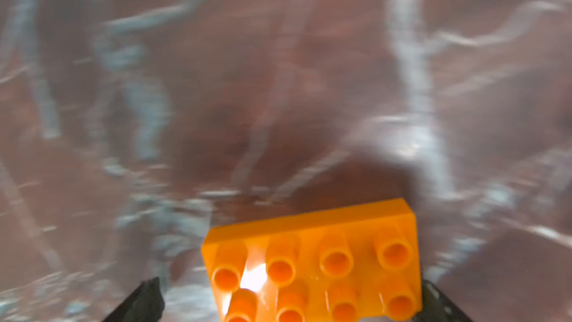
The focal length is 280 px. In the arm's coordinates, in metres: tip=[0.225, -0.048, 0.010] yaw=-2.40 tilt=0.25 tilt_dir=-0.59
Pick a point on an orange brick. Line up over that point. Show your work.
Orange brick: pixel (324, 266)
Where the gripper would land: (284, 295)
Offset right in the image ≈ 0.011 m
Offset up in the image ≈ 0.020 m
Image right, in the arm's axes = (cos(yaw), sin(yaw)) = (cos(-2.40), sin(-2.40)) = (-0.737, -0.675)
Image up, in the arm's axes = (-sin(yaw), cos(yaw)) = (0.675, -0.737)
Move = offset right × image right + offset up × image up = 0.011 × (-0.737, -0.675) + 0.020 × (0.675, -0.737) = (0.005, -0.022) m
New position = tip + move = (0.225, -0.048) + (0.005, -0.022) = (0.230, -0.070) m
Distance to move = √(0.005² + (-0.022)²) = 0.023 m
Lined up already (within 0.02 m)? 0.023 ≥ 0.02, so no
